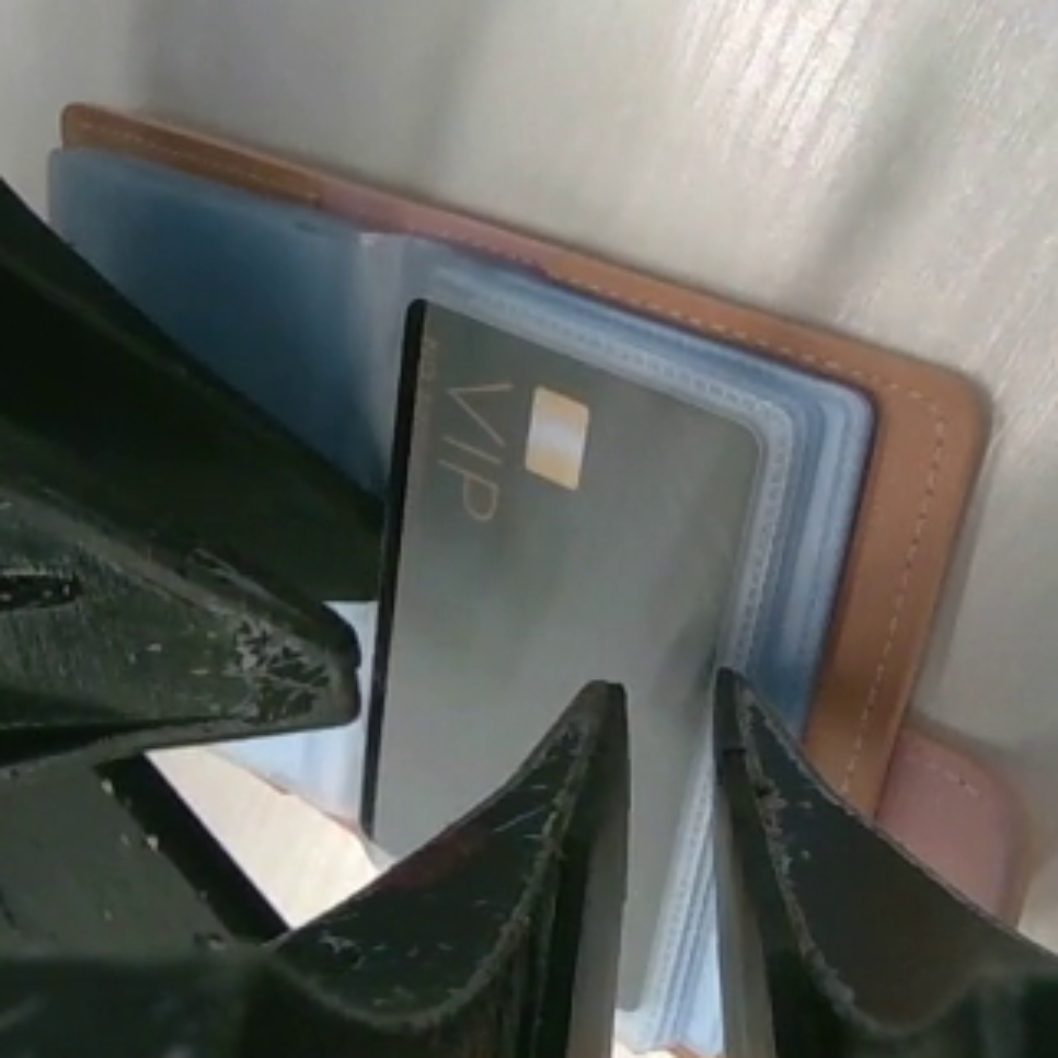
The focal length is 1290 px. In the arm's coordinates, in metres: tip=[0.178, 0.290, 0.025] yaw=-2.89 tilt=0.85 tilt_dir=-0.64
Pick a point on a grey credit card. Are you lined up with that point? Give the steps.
Grey credit card: pixel (566, 504)
Where the gripper would land, going straight down: (702, 691)
Gap right in the image ≈ -0.020 m
Gap up in the image ≈ 0.021 m
Image right, in the arm's axes = (cos(yaw), sin(yaw)) = (cos(-2.89), sin(-2.89)) = (-0.969, -0.249)
Image up, in the arm's axes = (-sin(yaw), cos(yaw)) = (0.249, -0.969)
Move = gap right * image right + gap up * image up = -0.020 * (-0.969, -0.249) + 0.021 * (0.249, -0.969) = (0.025, -0.015) m
Goal = tip + move = (0.178, 0.290) + (0.025, -0.015) = (0.203, 0.275) m
Distance to move = sqrt(0.025^2 + (-0.015)^2) = 0.029 m
Lined up (within 0.02 m)? 0.029 >= 0.02, so no
